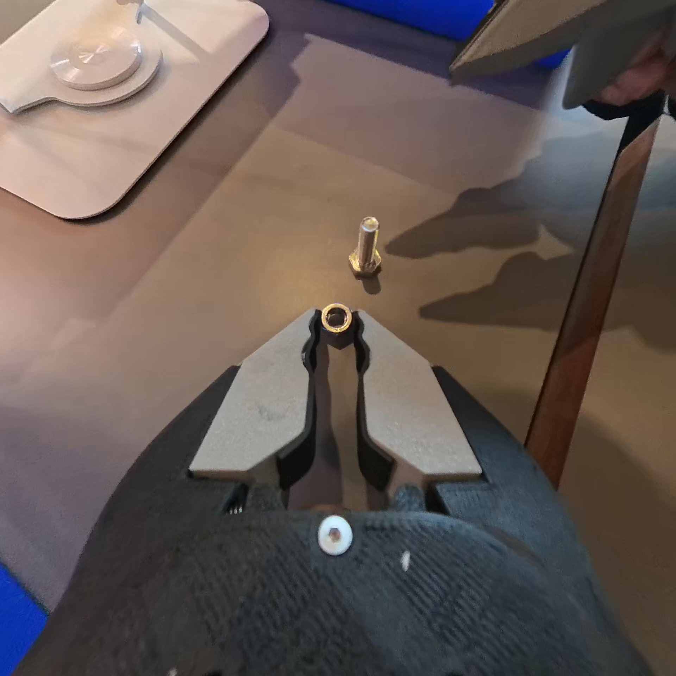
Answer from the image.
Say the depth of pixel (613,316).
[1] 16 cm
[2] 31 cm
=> [1] 16 cm
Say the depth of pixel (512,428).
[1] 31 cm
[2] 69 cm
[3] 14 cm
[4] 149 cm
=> [3] 14 cm
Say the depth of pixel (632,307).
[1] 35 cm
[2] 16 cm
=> [2] 16 cm
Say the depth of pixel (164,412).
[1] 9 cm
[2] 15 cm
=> [2] 15 cm
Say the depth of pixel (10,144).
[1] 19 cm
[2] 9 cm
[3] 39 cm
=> [1] 19 cm
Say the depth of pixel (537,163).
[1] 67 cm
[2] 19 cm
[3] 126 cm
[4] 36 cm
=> [2] 19 cm
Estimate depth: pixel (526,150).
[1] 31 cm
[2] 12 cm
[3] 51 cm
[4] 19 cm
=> [4] 19 cm
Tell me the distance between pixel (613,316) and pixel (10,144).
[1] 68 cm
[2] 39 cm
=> [2] 39 cm
